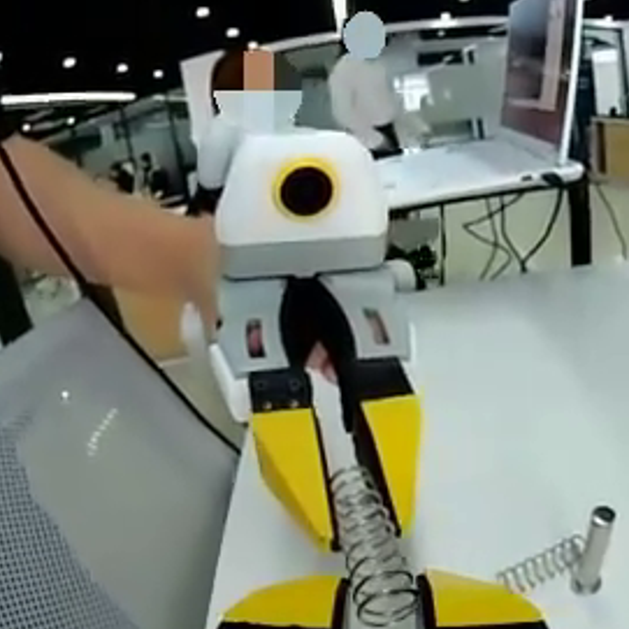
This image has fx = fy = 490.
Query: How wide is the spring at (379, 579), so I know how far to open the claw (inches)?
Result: 0.6in
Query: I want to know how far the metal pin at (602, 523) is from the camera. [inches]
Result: 7.6in
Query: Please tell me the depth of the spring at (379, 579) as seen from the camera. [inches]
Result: 4.8in
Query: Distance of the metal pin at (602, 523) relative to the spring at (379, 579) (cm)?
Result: 12.5cm
